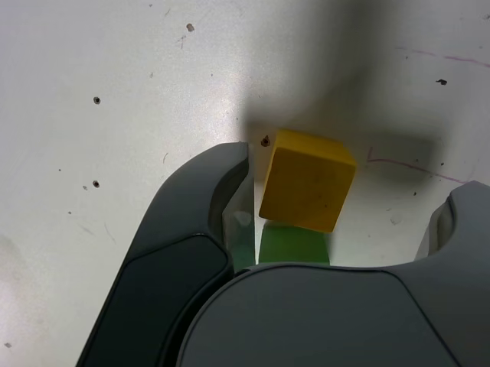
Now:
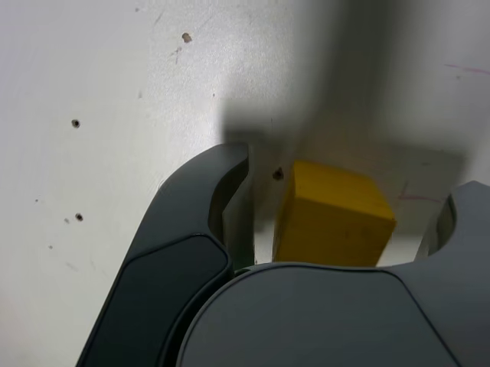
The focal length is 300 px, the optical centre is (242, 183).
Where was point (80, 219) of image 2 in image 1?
[97, 185]
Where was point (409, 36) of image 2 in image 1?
[366, 25]
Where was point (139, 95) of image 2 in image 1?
[151, 76]
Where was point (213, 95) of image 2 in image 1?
[212, 74]
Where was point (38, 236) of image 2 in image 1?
[59, 203]
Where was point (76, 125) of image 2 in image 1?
[97, 102]
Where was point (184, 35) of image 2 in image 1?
[188, 25]
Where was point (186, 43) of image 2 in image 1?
[190, 31]
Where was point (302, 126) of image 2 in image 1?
[284, 100]
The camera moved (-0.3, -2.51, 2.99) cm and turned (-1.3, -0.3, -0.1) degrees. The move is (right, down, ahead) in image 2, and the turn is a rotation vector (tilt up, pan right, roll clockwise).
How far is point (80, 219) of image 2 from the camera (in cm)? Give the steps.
Match in image 1: (97, 185)
Lens distortion: small
With the camera's turn undone = (97, 185) rotated by (1.3, 0.3, 0.1) degrees = (99, 178)
Parallax in y = 178 - 219 = -41 px
Pixels from centre = 178 - 183 = -5 px
Depth = (focal length * move down - pixels from centre * move ahead) / parallax = (300 * (-2.51) - (-5) * 2.99) / (-41) = (-753 - (-14.95)) / (-41) = -738.05 / (-41) = 18.0 cm
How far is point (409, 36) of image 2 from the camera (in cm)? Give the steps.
Match in image 1: (366, 25)
Lens distortion: small
With the camera's turn undone = (366, 25) rotated by (1.3, 0.3, 0.1) degrees = (370, 16)
Parallax in x = 370 - 409 = -39 px
Pixels from centre = 370 - 242 = 128 px
Depth = (focal length * move right - pixels from centre * move ahead) / parallax = (300 * (-0.3) - 128 * 2.99) / (-39) = (-90 - 382.72) / (-39) = -472.72 / (-39) = 12.1 cm
